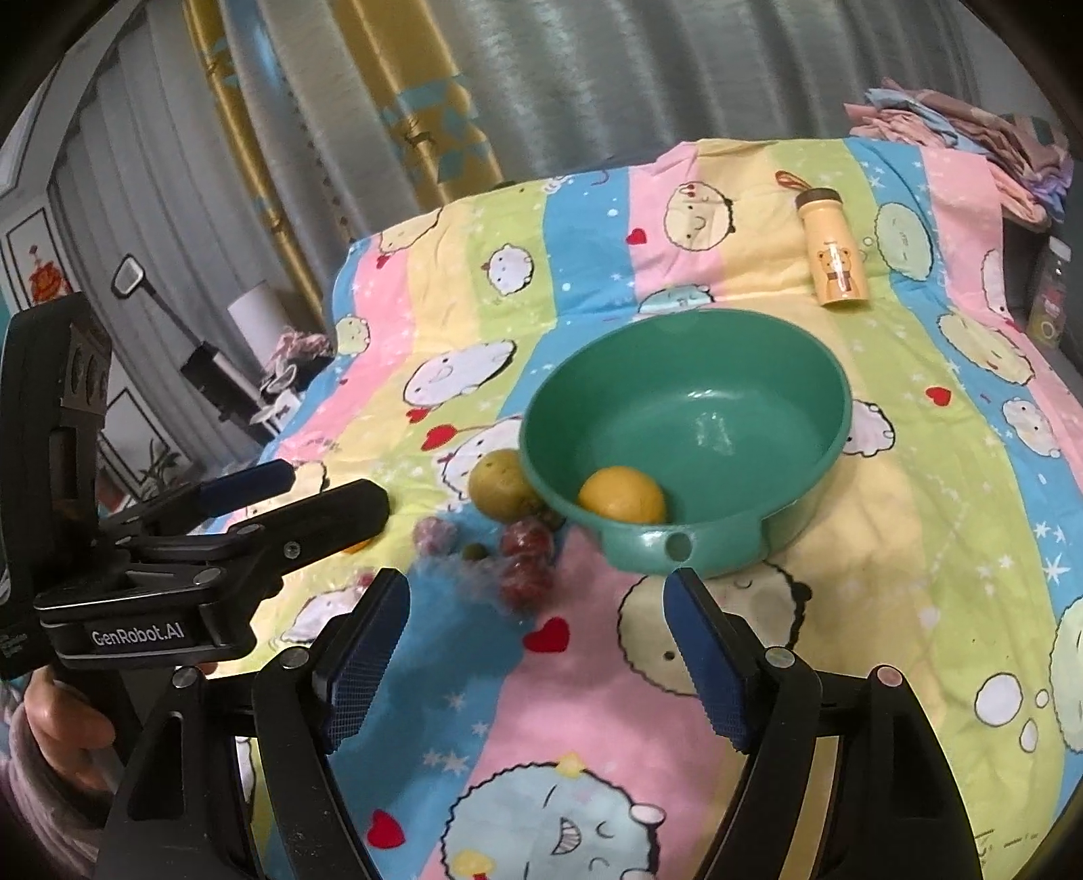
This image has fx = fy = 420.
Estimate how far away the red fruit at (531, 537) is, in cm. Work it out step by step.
Actual size ≈ 3.3 cm
Opposite edges: (502, 535), (553, 540)
Size in the image = sqrt((553 - 502)^2 + (540 - 535)^2) = 51 px
Depth = focal length * actual size / size in the image = 420 * 3.3 / 51 = 27.2 cm
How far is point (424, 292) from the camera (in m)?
0.62
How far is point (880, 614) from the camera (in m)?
0.16
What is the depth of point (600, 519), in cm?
18.6
